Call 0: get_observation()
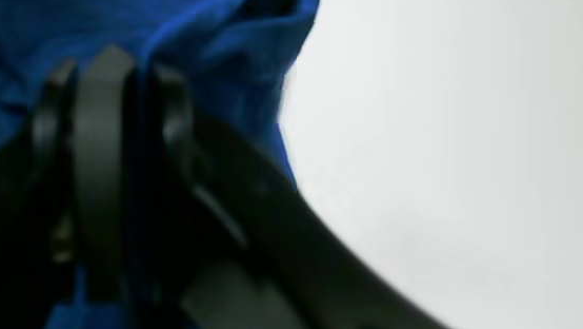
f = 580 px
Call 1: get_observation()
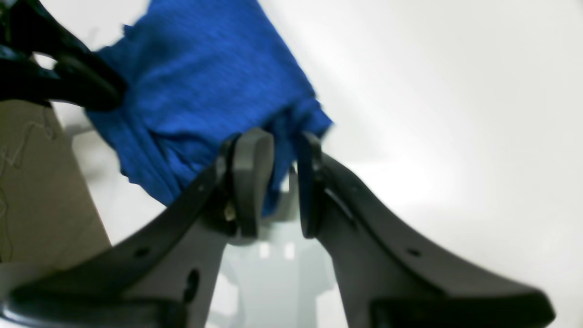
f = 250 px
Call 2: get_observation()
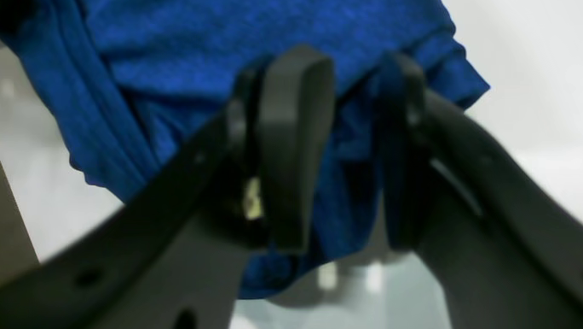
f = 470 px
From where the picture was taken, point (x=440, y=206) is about 8.2 cm away.
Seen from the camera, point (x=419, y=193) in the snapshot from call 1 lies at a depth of 17.8 cm.
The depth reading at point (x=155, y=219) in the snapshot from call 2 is 7.2 cm.
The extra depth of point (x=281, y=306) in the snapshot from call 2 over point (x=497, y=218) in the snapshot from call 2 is 15.3 cm.
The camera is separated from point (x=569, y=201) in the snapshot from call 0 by 23.2 cm.
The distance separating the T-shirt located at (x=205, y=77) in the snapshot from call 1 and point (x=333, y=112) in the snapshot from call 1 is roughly 10.1 cm.
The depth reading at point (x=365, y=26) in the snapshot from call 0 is 23.8 cm.
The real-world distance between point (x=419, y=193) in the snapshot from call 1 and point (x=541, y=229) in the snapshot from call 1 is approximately 7.6 cm.
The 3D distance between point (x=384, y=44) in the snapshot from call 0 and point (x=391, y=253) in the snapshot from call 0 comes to 8.0 cm.
